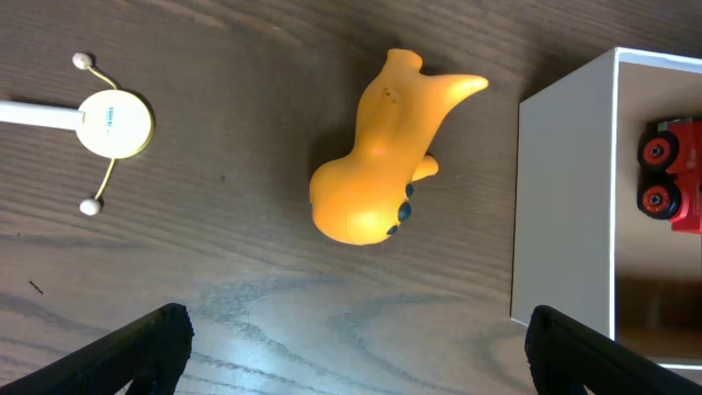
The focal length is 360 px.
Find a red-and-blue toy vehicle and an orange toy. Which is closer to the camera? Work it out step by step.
Red-and-blue toy vehicle: pixel (669, 144), depth ≈ 29.4 cm
Orange toy: pixel (362, 190), depth ≈ 22.3 cm
Comparison: 22.3 < 29.4
Closer: orange toy
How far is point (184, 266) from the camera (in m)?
0.265
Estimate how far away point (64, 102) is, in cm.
26.3
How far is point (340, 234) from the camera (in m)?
0.234
